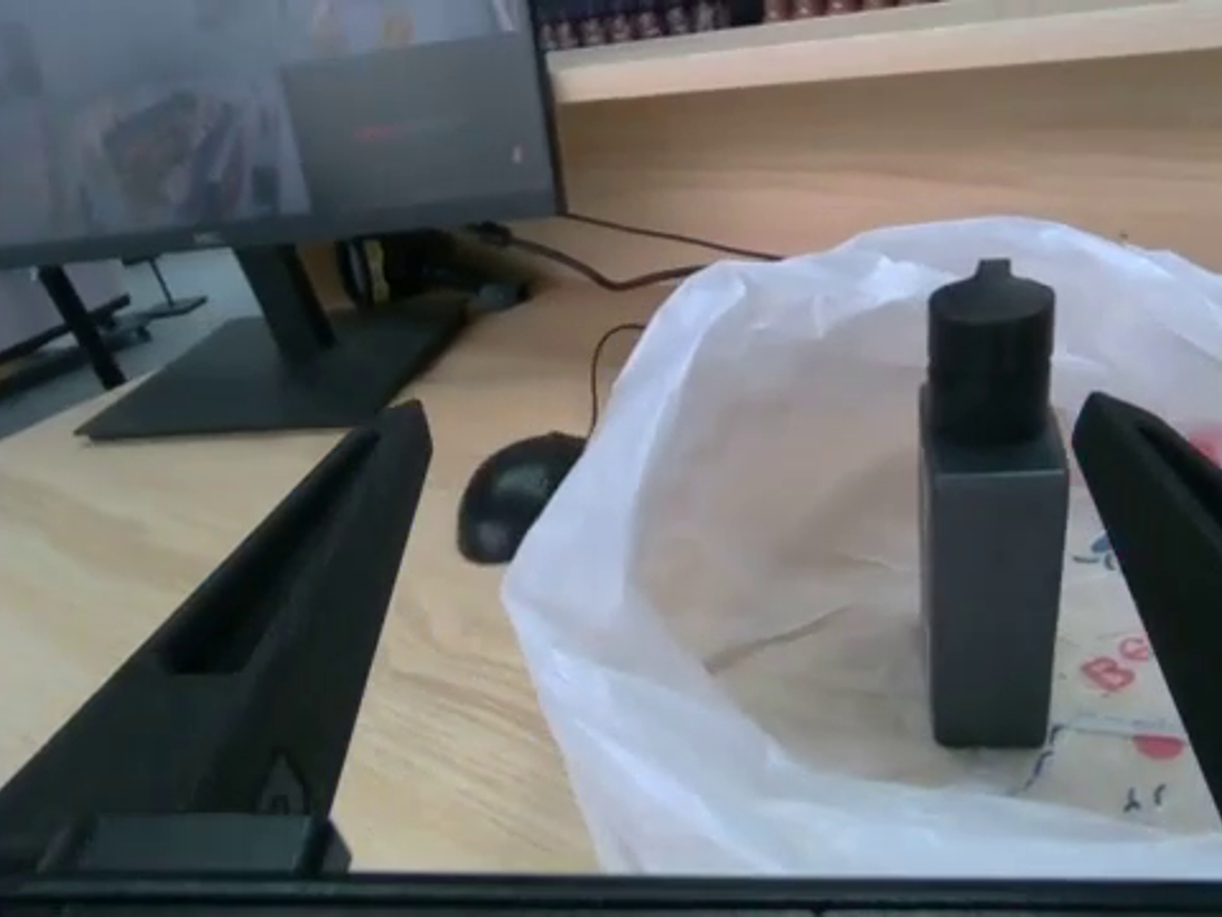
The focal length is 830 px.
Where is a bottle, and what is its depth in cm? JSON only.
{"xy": [991, 436], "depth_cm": 21.7}
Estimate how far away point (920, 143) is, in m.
0.490
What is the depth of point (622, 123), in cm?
56.8
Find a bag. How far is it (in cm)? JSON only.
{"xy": [714, 594], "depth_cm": 30.9}
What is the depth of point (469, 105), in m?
0.482
